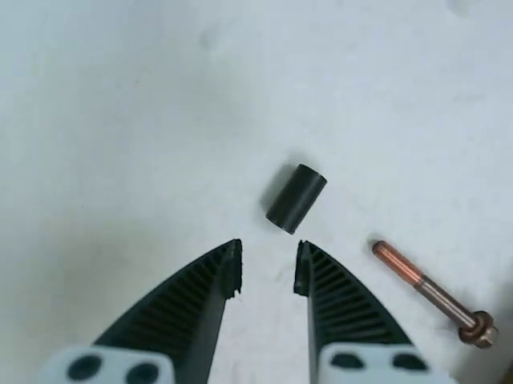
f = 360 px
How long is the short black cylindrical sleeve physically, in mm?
Approximately 34 mm.

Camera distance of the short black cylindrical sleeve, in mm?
Approximately 187 mm.

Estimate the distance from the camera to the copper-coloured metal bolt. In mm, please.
Approximately 190 mm.

